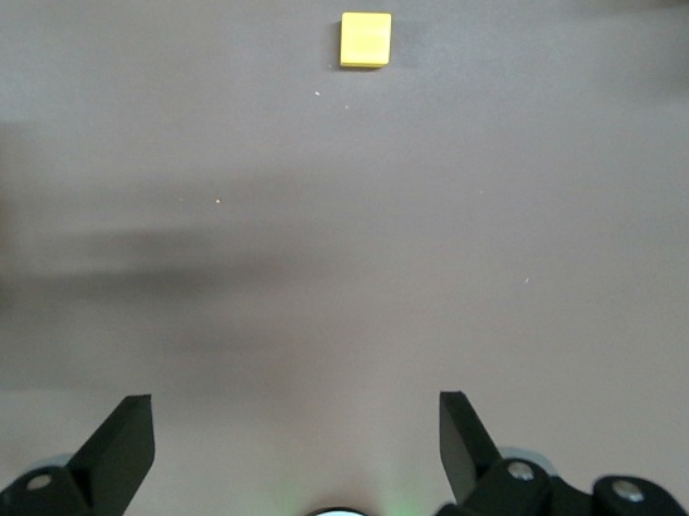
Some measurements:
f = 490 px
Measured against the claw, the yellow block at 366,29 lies right.
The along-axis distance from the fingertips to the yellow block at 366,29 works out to 356 mm.
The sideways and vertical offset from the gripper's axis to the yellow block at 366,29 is 52 mm to the right and 219 mm up.
